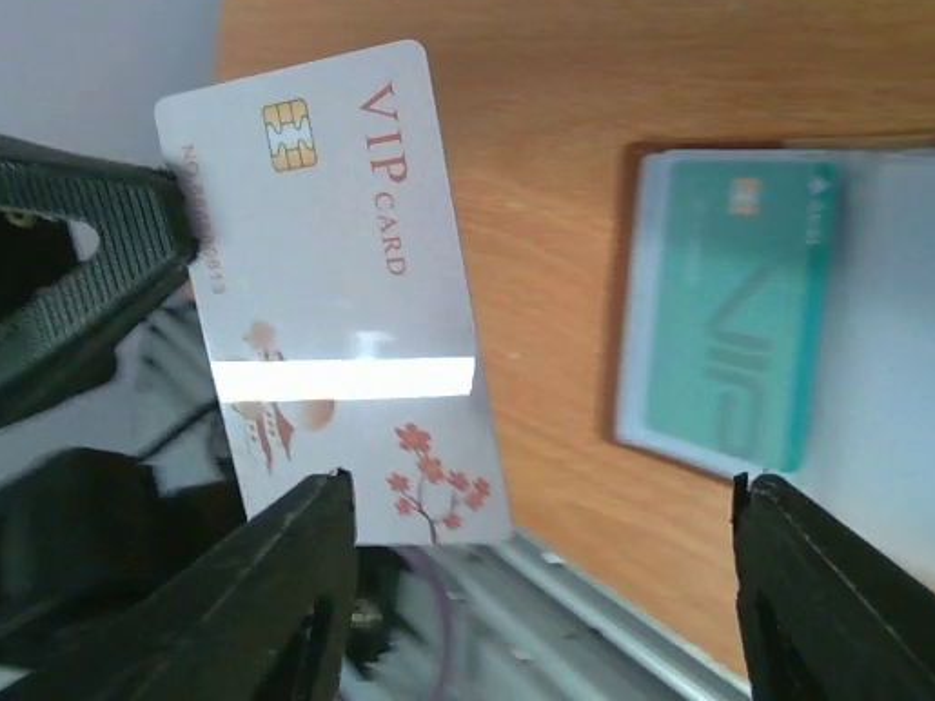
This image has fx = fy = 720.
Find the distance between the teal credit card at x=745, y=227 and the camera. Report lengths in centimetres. About 20.5 cm from the camera.
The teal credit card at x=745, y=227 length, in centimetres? Maybe 8.5 cm.
